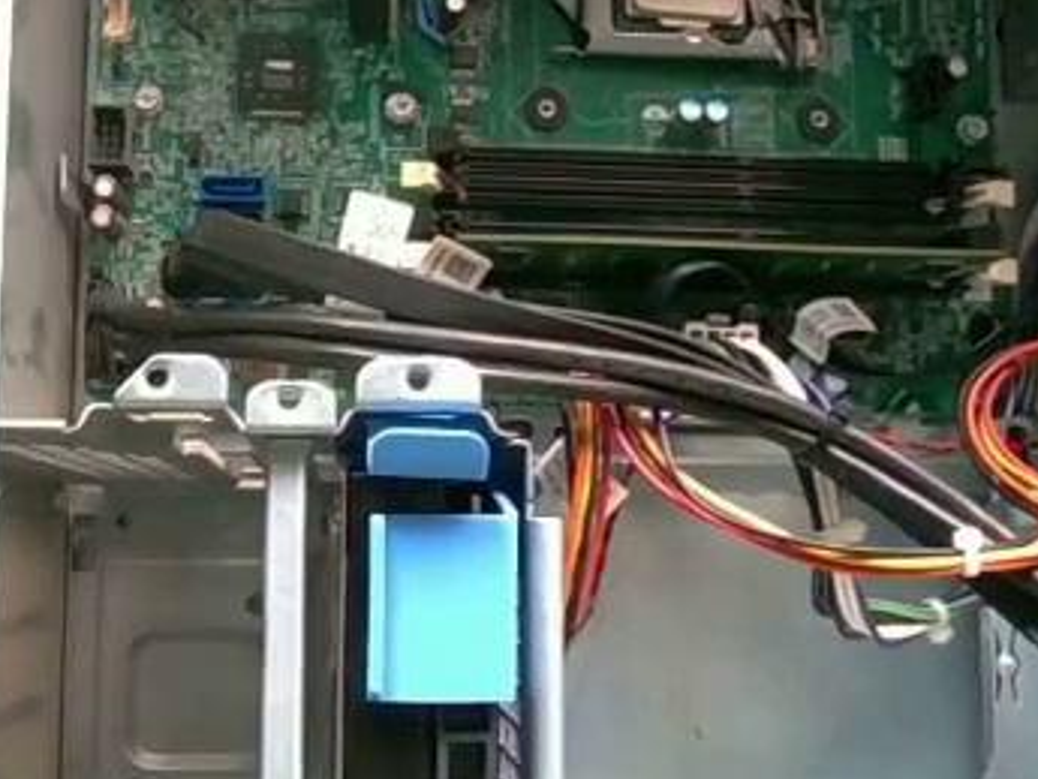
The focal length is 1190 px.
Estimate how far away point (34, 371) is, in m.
0.250
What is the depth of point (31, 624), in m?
0.275
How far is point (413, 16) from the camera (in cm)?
31.3
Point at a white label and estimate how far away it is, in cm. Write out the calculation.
Position in the image: (831, 320)
Edge pixels: (793, 345), (858, 307)
Span in pixels = √((858 − 793)² + (345 − 307)²) = 75 px
True span ≈ 1.8 cm
Depth = focal length × true span ÷ span in pixels = 1190 × 1.8 ÷ 75 = 28.6 cm
